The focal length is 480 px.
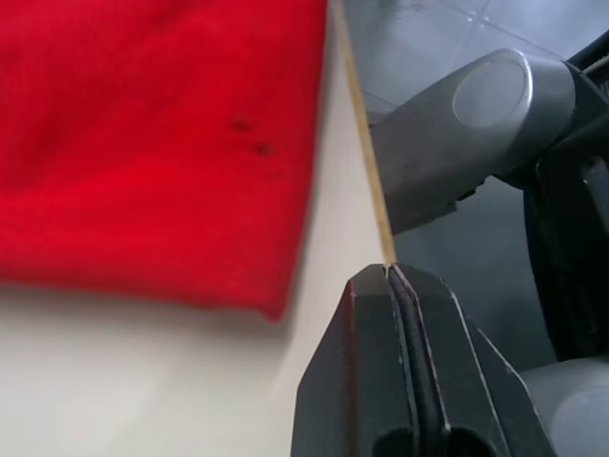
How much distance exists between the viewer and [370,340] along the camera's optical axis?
6.6 centimetres

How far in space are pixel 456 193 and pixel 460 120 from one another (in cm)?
6.0

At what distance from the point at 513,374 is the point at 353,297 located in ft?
0.082

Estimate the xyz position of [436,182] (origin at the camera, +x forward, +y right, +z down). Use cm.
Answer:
(39.6, 11.1, -3.8)

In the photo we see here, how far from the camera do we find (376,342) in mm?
66

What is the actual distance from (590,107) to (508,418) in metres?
0.357

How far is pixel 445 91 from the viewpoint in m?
0.391

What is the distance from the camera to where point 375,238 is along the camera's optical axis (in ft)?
0.379

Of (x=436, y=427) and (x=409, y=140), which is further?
(x=409, y=140)

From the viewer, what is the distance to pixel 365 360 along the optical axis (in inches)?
2.55

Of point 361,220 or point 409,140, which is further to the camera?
point 409,140

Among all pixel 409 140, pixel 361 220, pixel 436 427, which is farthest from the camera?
pixel 409 140

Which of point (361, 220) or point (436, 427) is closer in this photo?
point (436, 427)

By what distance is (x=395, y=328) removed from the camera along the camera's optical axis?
7.0 cm

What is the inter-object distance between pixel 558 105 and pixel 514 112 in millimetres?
31

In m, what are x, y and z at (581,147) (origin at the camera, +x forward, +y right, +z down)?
(0.308, 0.186, -0.054)

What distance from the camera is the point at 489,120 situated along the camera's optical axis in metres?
0.358

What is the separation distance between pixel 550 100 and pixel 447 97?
3.17 inches

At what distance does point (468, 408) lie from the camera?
0.196 ft

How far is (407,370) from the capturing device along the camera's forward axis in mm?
69

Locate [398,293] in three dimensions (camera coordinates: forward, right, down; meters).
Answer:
(0.076, 0.015, 0.010)

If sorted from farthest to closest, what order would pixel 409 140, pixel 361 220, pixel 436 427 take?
pixel 409 140 > pixel 361 220 > pixel 436 427
